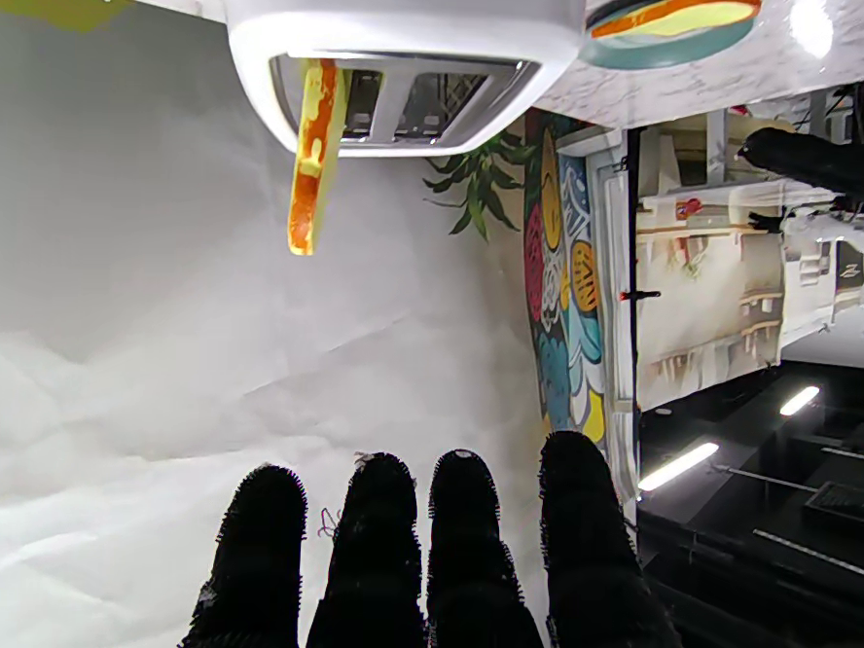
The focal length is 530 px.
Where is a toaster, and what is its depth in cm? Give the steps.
Pixel: (450, 39)
Edges: (234, 61), (572, 61)
Size in pixels = 572 - 234 = 338 px
True size ~ 12.4 cm
Distance from the camera = focal length * true size / size in pixels = 530 * 12.4 / 338 = 19.4 cm
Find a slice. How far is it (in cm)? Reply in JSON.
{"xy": [325, 88], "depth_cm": 21.1}
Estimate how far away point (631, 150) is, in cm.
140.8
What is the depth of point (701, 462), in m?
5.029
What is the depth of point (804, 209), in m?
2.895
